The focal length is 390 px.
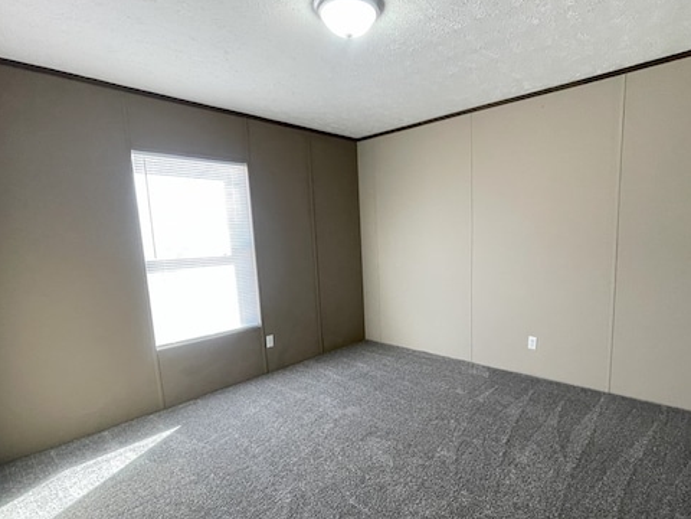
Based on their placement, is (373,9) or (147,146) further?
(147,146)

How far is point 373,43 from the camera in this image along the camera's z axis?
2.39 meters

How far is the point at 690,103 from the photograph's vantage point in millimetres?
2483

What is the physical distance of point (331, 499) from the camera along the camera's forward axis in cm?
198

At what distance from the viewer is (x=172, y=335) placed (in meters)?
3.36

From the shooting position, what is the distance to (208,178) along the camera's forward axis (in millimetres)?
3592

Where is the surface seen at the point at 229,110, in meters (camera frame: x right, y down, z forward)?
(-0.99, -1.29, 3.66)

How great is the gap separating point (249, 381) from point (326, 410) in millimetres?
1056

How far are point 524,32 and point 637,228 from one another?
165 cm

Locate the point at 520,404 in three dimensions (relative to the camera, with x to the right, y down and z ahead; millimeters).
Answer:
(1396, 1155, 2856)

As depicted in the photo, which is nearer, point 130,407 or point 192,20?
point 192,20

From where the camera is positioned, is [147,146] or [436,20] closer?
[436,20]

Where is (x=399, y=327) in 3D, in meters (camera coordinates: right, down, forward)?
(0.67, 0.84, 4.58)

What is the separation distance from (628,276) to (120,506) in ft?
12.0

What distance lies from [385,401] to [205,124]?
9.13ft

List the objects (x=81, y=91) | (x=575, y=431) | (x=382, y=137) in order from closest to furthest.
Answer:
(x=575, y=431), (x=81, y=91), (x=382, y=137)

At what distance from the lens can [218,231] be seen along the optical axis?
12.0 ft

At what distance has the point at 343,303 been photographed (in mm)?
4703

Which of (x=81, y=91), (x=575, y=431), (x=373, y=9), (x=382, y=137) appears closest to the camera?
(x=373, y=9)

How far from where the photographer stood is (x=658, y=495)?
5.75 feet

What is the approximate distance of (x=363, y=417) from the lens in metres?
2.86

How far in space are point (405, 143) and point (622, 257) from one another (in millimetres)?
2436

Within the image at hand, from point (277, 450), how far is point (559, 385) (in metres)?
2.40
